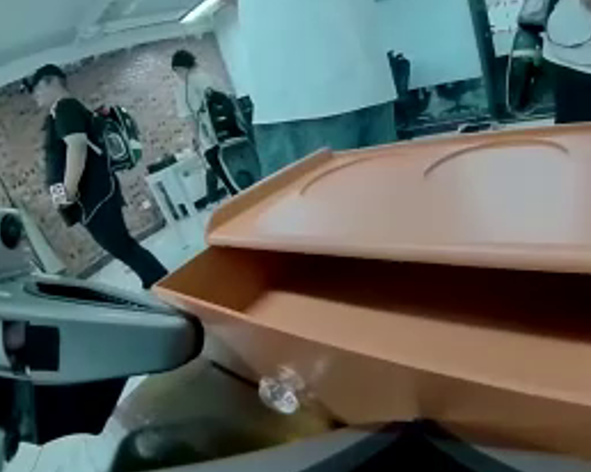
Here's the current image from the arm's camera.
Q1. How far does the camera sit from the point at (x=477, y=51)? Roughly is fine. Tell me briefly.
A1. Roughly 316 cm.

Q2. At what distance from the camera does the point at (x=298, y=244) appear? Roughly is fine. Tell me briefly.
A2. It's roughly 17 cm from the lens.

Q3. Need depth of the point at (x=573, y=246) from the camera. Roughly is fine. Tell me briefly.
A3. 8 cm.

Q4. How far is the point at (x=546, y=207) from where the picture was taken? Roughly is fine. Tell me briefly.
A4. I'd estimate 11 cm.

